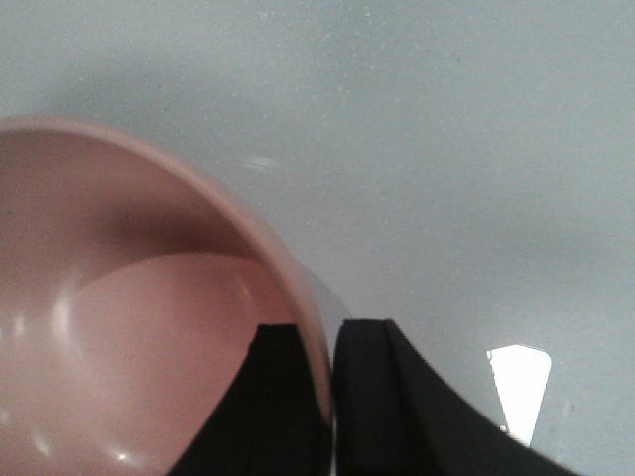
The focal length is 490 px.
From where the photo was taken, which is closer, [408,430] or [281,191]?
[408,430]

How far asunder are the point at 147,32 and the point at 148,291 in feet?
0.287

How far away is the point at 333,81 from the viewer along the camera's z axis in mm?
159

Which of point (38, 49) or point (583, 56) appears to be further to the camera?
point (38, 49)

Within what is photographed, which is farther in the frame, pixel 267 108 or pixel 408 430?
pixel 267 108

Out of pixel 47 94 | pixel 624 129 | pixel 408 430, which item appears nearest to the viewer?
pixel 408 430

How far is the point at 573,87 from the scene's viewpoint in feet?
0.479

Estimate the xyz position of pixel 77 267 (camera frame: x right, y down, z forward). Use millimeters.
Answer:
(-76, 13, 159)

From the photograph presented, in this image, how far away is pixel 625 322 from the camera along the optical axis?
0.147 metres

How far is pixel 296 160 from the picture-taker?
0.163 meters

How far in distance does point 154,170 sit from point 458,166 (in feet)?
0.299

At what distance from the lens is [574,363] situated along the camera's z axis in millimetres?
151

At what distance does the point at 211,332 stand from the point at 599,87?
13.9 cm

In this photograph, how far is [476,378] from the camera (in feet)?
0.512

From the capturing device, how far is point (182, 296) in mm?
159

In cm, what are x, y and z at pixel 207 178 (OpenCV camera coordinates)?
(-3.6, -1.6, 16.5)

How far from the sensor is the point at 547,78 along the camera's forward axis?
147 mm

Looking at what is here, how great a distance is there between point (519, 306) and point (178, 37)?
0.142 meters

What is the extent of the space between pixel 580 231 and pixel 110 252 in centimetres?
14.6

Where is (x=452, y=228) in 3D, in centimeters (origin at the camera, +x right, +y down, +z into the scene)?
(4.4, 0.1, 15.5)

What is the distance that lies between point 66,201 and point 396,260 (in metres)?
0.101

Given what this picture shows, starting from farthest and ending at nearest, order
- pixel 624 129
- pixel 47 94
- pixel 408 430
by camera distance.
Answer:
pixel 47 94 > pixel 624 129 > pixel 408 430

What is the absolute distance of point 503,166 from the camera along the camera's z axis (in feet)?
0.496
